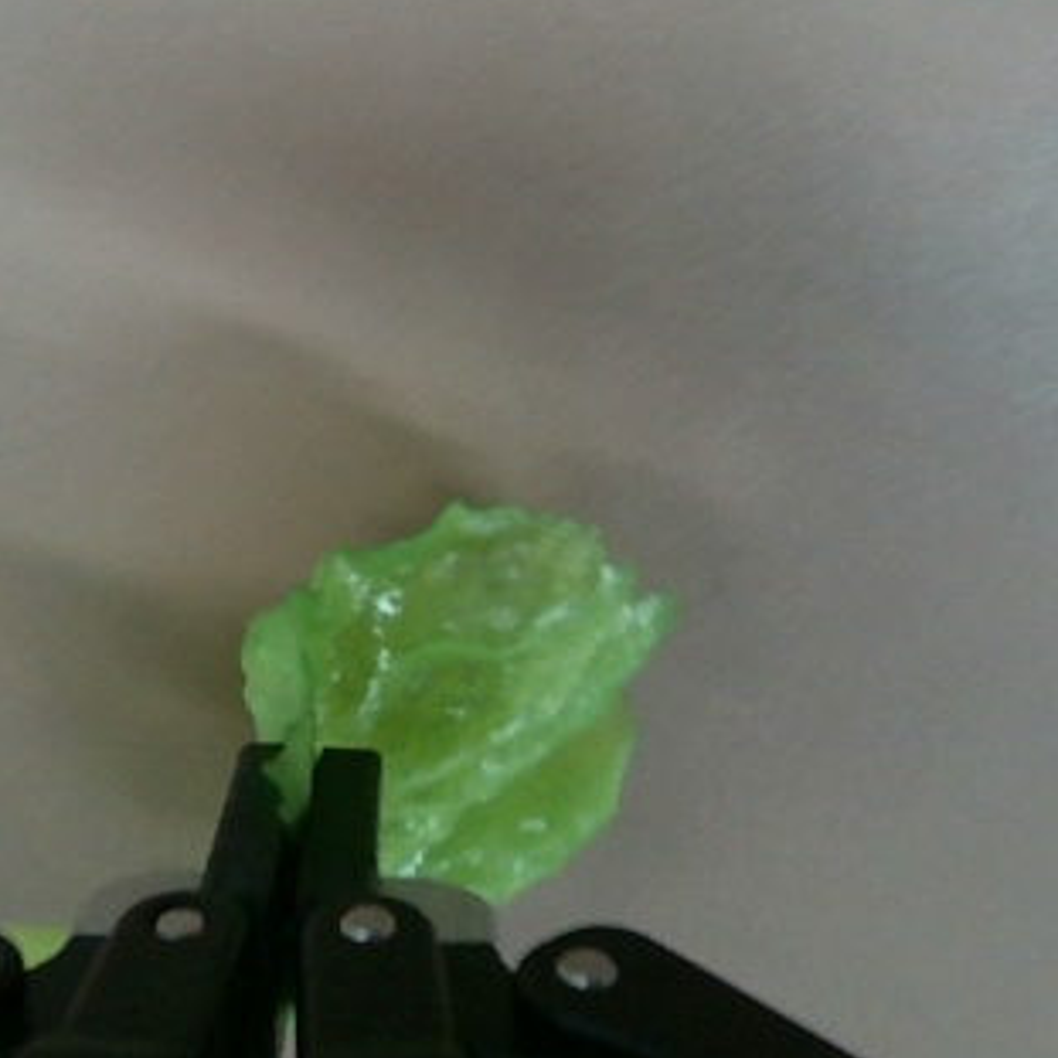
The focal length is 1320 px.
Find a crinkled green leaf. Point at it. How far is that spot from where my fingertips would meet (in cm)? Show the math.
Where the fingertips would meet: pixel (305, 873), depth ≈ 16.4 cm
Crinkled green leaf: pixel (471, 648), depth ≈ 17.4 cm
Forward = object depth - fingertip depth = 17.4 - 16.4 = 1.0 cm
Right of the fingertips ≈ 2.1 cm
Down from the fingertips ≈ -2.6 cm
Total distance = sqrt(forward^2 + right^2 + down^2) = sqrt(1.0^2 + 2.1^2 + (-2.6)^2) = 3.5 cm
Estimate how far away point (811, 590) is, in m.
0.22
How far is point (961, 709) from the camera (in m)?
0.23
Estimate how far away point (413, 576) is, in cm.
17.5
